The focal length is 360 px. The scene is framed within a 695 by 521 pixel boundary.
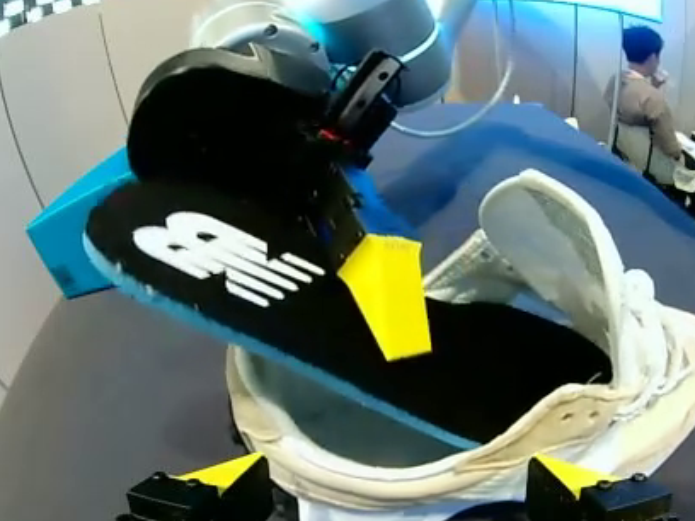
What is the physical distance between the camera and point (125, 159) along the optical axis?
2.056 feet

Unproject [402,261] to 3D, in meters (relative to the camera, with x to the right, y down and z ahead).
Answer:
(0.018, 0.000, 0.116)

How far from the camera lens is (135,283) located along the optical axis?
8.1 cm

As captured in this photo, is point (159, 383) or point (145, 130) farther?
point (159, 383)

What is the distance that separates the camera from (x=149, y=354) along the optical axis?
1.000 ft

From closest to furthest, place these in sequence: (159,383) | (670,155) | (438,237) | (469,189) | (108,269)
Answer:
(108,269)
(159,383)
(438,237)
(469,189)
(670,155)

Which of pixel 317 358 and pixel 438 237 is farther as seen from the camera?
pixel 438 237

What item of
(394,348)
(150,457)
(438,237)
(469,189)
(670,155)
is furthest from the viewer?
(670,155)

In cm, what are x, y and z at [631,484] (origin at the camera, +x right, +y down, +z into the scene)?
(6.8, 5.2, 5.4)

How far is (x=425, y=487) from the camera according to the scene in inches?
4.20

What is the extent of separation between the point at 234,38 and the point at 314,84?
7.6 centimetres

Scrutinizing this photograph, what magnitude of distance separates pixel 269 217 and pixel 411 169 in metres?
0.421

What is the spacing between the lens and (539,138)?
1.959 ft

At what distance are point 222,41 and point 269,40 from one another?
0.098ft

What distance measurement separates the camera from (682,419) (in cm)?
10.8

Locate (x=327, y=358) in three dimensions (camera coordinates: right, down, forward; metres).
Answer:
(-0.006, 0.027, 0.098)

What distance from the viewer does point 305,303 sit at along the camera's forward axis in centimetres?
10.9

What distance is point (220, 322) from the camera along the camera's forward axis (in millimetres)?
86

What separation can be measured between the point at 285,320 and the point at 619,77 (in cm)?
204.9

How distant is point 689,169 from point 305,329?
214.0cm

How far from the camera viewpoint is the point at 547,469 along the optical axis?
0.258ft

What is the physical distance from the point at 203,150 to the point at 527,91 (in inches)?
86.06

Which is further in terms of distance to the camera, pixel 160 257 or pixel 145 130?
pixel 145 130
